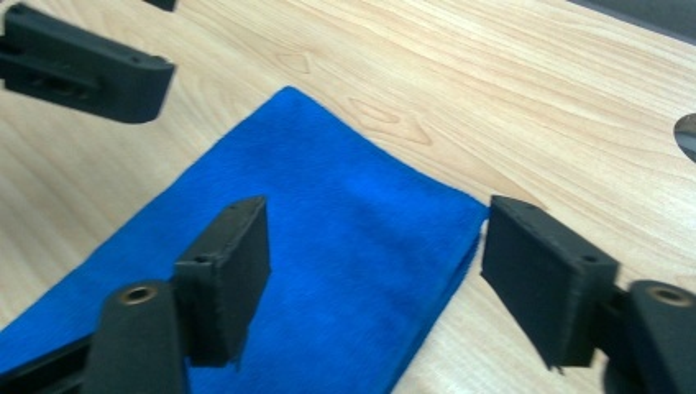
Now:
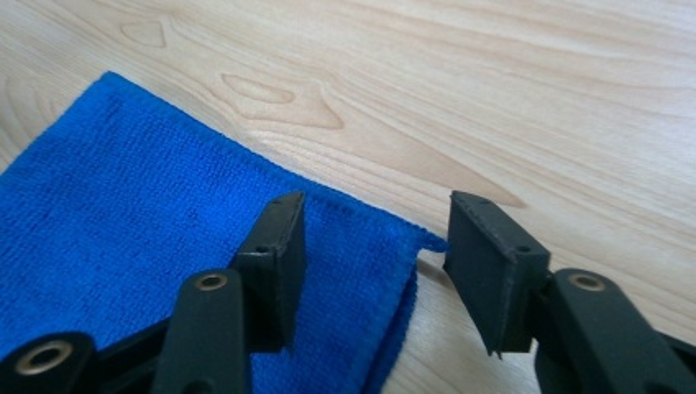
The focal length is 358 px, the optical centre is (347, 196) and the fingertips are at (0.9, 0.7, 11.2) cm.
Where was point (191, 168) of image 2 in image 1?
[337, 153]
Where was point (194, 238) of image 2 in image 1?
[337, 198]
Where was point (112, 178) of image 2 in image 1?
[287, 151]
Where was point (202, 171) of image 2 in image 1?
[344, 156]
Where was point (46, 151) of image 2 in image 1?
[250, 129]
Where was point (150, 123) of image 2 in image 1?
[316, 121]
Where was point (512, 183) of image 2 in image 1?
[540, 194]
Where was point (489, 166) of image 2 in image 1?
[526, 182]
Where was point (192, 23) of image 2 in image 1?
[327, 60]
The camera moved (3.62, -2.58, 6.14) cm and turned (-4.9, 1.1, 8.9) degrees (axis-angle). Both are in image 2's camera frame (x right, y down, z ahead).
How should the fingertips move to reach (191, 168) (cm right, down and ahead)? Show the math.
Match in image 1: (337, 153)
Lens distortion: small
Without the rotation = (337, 153) rotated by (4.9, -1.1, -8.9) degrees = (321, 124)
Shift in x = 321 - 191 = 130 px
Pixels from centre = 321 - 347 = -26 px
Depth = (focal length * move right - pixels from centre * move ahead) / shift = (358 * 3.62 - (-26) * 6.14) / 130 = (1295.96 - (-159.64)) / 130 = 1455.6 / 130 = 11.2 cm
Right of the camera = (x - centre x) * depth / focal length = (191 - 347) * 11.2 / 358 = -4.9 cm
Down from the camera = (y - centre y) * depth / focal length = (168 - 196) * 11.2 / 358 = -0.9 cm
Offset = (right, down, depth) - fingertips = (-4.9, -0.9, 11.2) - (0.9, 0.7, 11.2) = (-5.8, -1.6, 0.0) cm
Would closing now pinch that exact spot? no
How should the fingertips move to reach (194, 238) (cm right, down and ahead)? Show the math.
Match in image 1: (337, 198)
Lens distortion: small
Without the rotation = (337, 198) rotated by (4.9, -1.1, -8.9) degrees = (328, 170)
Shift in x = 328 - 194 = 134 px
Pixels from centre = 328 - 347 = -19 px
Depth = (focal length * move right - pixels from centre * move ahead) / shift = (358 * 3.62 - (-19) * 6.14) / 134 = (1295.96 - (-116.66)) / 134 = 1412.62 / 134 = 10.5 cm
Right of the camera = (x - centre x) * depth / focal length = (194 - 347) * 10.5 / 358 = -4.5 cm
Down from the camera = (y - centre y) * depth / focal length = (238 - 196) * 10.5 / 358 = 1.2 cm
Offset = (right, down, depth) - fingertips = (-4.5, 1.2, 10.5) - (0.9, 0.7, 11.2) = (-5.4, 0.5, -0.7) cm
Would closing now pinch that exact spot? no
